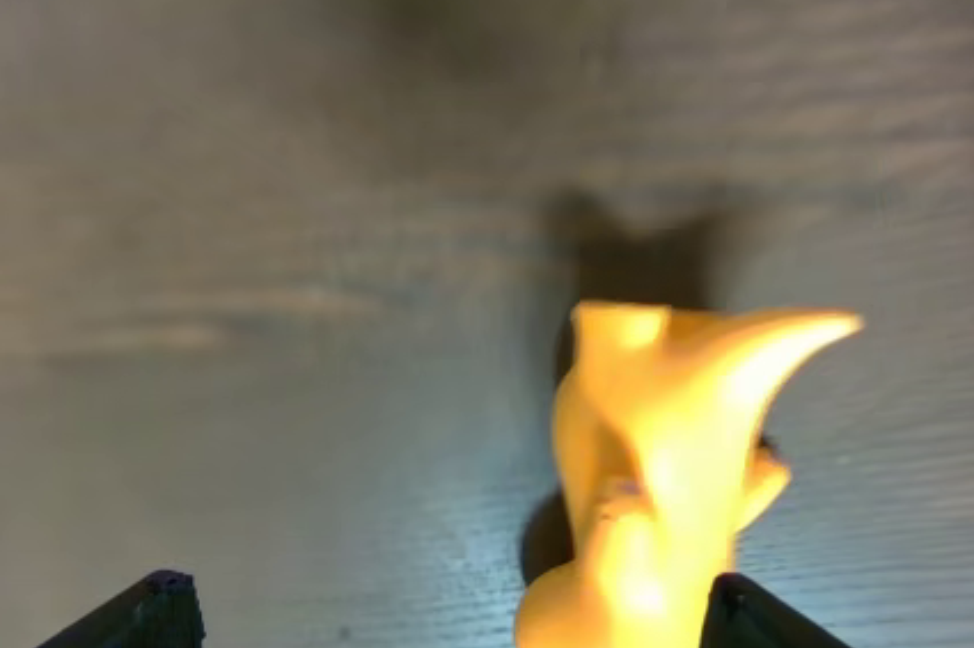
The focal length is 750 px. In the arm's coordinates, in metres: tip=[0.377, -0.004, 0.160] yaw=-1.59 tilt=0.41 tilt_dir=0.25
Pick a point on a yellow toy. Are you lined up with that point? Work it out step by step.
Yellow toy: at (679, 372)
Where the gripper would land: (491, 415)
Error right in the picture ≈ 0.053 m
Error up in the picture ≈ 0.022 m
Picture right, in the arm's axes = (cos(yaw), sin(yaw)) = (cos(-1.59), sin(-1.59)) = (-0.019, -1.000)
Picture up, in the arm's axes = (-sin(yaw), cos(yaw)) = (1.000, -0.019)
Move = error right × picture right + error up × picture up = 0.053 × (-0.019, -1.000) + 0.022 × (1.000, -0.019) = (0.021, -0.053) m
Goal = tip + move = (0.377, -0.004) + (0.021, -0.053) = (0.398, -0.057) m
Distance to move = √(0.021² + (-0.053)²) = 0.057 m
Lined up (within 0.02 m)? 0.057 ≥ 0.02, so no
